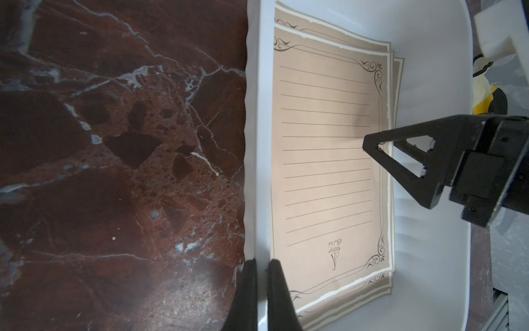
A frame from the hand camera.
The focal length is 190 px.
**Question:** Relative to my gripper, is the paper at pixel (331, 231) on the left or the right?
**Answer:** Right.

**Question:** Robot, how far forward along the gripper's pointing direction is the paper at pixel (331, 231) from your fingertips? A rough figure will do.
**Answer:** 0.08 meters.

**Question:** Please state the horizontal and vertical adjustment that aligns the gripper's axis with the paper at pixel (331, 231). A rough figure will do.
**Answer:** Right 0.07 meters, down 0.06 meters.

